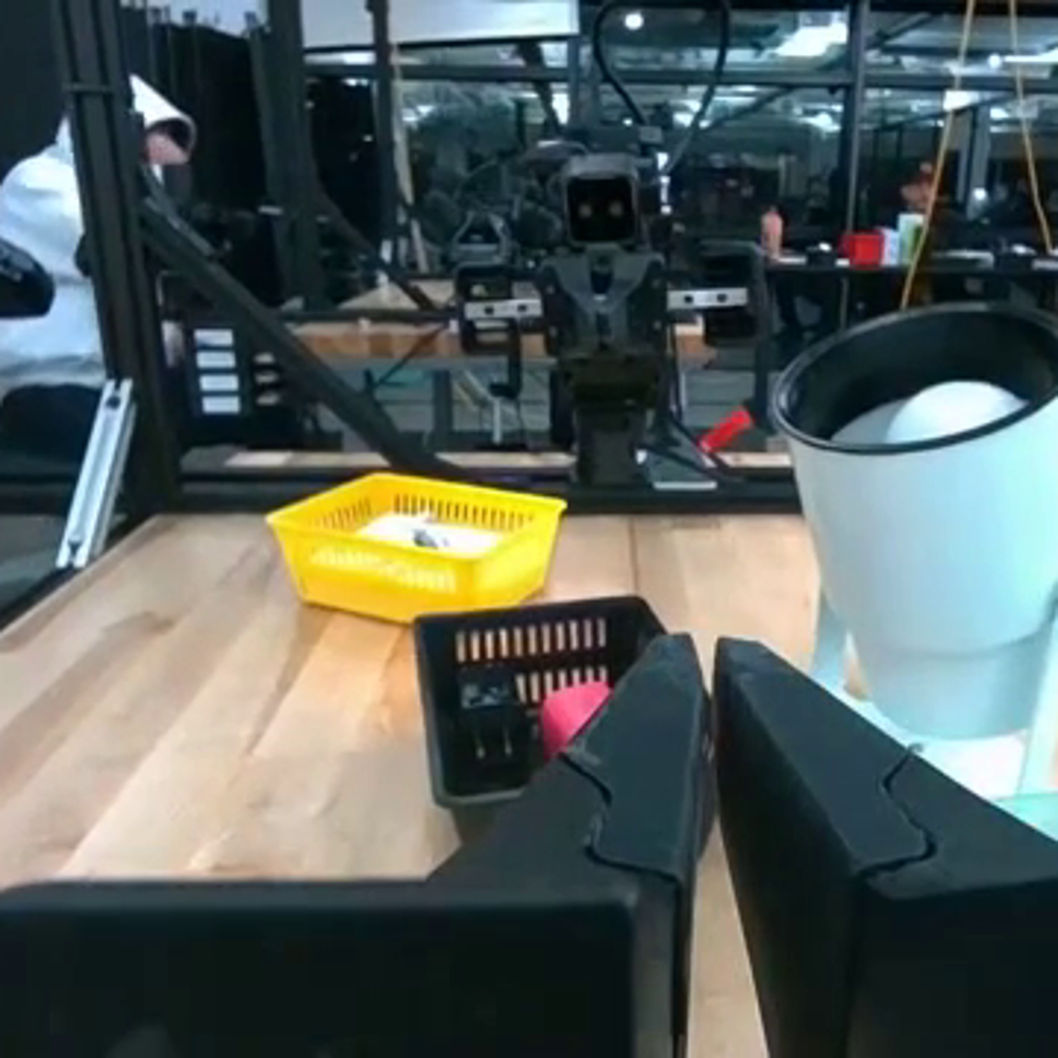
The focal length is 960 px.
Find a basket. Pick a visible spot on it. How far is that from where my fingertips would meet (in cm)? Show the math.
Where the fingertips would meet: pixel (727, 694), depth ≈ 10.9 cm
Basket: pixel (360, 574), depth ≈ 56.1 cm
Ahead = object depth - fingertip depth = 56.1 - 10.9 = 45.2 cm
Right of the fingertips ≈ -17.1 cm
Down from the fingertips ≈ 0.7 cm
Distance = √(ahead² + right² + down²) = √(45.2² + (-17.1)² + 0.7²) = 48.3 cm
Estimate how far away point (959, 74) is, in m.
3.647
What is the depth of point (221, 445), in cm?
79.4
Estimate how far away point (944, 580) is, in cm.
33.7
